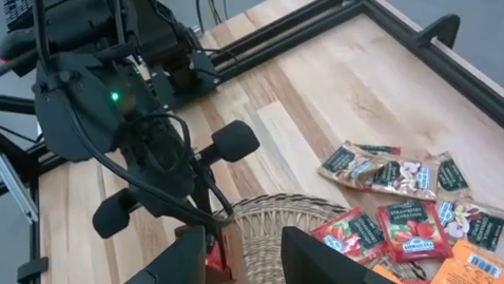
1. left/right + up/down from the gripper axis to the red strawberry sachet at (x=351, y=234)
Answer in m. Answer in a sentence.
The sideways and vertical offset from the gripper's axis to the red strawberry sachet at (x=351, y=234) is 0.169 m to the right and 0.166 m down.
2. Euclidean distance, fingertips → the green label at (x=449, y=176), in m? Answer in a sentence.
The green label at (x=449, y=176) sits 0.446 m from the gripper's fingertips.
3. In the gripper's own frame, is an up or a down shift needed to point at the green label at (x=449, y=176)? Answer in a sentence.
In gripper coordinates, pointing straight at the green label at (x=449, y=176) requires the gripper to move down.
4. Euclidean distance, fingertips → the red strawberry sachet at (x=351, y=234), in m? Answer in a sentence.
The red strawberry sachet at (x=351, y=234) sits 0.374 m from the gripper's fingertips.
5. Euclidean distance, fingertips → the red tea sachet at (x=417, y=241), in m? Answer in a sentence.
The red tea sachet at (x=417, y=241) sits 0.386 m from the gripper's fingertips.
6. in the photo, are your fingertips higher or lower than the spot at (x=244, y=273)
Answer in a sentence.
In the photo, the fingertips appear higher than the spot at (x=244, y=273).
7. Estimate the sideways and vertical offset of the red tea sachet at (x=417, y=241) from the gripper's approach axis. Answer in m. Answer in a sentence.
To line the gripper up with the red tea sachet at (x=417, y=241) in its own frame, it should move 0.236 m to the right and 0.159 m down.
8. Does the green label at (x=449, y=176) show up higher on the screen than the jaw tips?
Yes.
